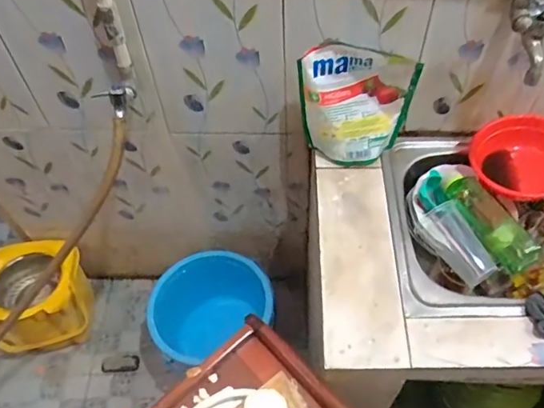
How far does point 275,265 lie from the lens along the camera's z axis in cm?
138.7

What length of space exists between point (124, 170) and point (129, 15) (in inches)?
16.97

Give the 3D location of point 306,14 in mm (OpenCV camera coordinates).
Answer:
(57, -313, 801)

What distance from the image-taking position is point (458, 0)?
29.53 inches

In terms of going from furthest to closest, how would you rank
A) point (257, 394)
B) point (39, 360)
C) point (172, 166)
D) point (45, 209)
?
1. point (39, 360)
2. point (45, 209)
3. point (172, 166)
4. point (257, 394)

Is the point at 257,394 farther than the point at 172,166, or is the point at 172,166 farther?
the point at 172,166

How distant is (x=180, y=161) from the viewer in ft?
3.631

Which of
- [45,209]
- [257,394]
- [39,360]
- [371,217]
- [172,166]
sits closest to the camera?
[257,394]

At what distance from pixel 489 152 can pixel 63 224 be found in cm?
107.9

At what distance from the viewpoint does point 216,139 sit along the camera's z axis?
1.044 m

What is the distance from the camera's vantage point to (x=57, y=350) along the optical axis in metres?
1.453

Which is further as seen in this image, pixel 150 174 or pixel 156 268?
pixel 156 268

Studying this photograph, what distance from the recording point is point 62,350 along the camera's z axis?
1458 millimetres

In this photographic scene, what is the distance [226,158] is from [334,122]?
31.8 cm

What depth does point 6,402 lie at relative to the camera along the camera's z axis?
4.580 ft

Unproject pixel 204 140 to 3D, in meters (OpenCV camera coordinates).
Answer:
(-0.143, -0.136, 1.049)

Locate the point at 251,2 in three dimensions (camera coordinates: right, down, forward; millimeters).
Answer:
(-32, -324, 789)

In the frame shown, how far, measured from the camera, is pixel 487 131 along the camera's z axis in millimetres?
922

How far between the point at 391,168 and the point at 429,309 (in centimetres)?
29.7

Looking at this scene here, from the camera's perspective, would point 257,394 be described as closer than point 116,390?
Yes

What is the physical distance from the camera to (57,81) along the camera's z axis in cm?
94.7

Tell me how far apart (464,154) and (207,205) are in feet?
2.095

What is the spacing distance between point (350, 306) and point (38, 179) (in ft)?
2.747
